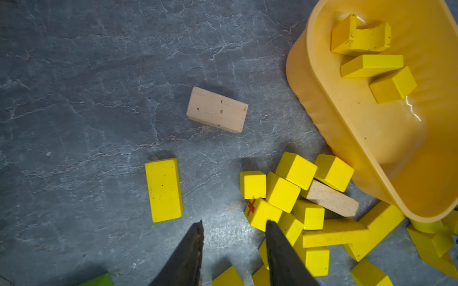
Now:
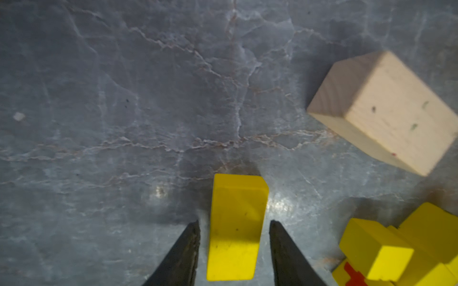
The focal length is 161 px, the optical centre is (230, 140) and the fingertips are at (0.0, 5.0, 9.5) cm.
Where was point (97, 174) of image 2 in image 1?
[87, 175]
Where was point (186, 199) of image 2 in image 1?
[137, 179]
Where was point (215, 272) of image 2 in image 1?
[156, 215]
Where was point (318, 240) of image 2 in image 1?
[225, 190]
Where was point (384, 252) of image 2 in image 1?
[247, 180]
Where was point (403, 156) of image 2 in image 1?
[223, 124]
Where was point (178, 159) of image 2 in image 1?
[128, 158]
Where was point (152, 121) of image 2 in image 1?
[112, 141]
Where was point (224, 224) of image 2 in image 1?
[154, 184]
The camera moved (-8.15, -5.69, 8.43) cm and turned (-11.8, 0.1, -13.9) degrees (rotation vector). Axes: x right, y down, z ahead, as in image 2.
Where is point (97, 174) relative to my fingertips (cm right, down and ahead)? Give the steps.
In image 1: (87, 175)
Lens distortion: small
With the camera's turn undone = (87, 175) rotated by (11.8, -0.1, 13.9) degrees = (86, 107)
Parallax in y = 107 − 174 = -67 px
Pixels from centre = 107 − 140 = -33 px
Depth = (focal length × move down − pixels from centre × move ahead) / parallax = (161 × (-5.69) − (-33) × 8.43) / (-67) = (-916.09 − (-278.19)) / (-67) = -637.9 / (-67) = 9.5 cm
Right of the camera = (x − centre x) × depth / focal length = (97 − 230) × 9.5 / 161 = -7.8 cm
Down from the camera = (y − centre y) × depth / focal length = (174 − 140) × 9.5 / 161 = 2.0 cm
Offset = (right, down, depth) − fingertips = (-7.8, 2.0, 9.5) − (0.0, 5.0, 9.5) = (-7.8, -3.0, 0.0) cm
Would closing now pinch that exact spot? no
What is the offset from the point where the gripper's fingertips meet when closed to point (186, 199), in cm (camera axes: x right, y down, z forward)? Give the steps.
In image 1: (137, 179)
Lens distortion: small
With the camera's turn undone = (137, 179) rotated by (11.8, -0.1, 13.9) degrees = (135, 122)
Parallax in y = 122 − 199 = -77 px
Pixels from centre = 122 − 140 = -18 px
Depth = (focal length × move down − pixels from centre × move ahead) / parallax = (161 × (-5.69) − (-18) × 8.43) / (-77) = (-916.09 − (-151.74)) / (-77) = -764.35 / (-77) = 9.9 cm
Right of the camera ≈ -2.7 cm
Down from the camera ≈ 3.4 cm
Offset = (right, down, depth) − fingertips = (-2.7, 3.4, 9.9) − (0.0, 5.0, 9.5) = (-2.7, -1.6, 0.4) cm
Would closing now pinch that exact spot? maybe
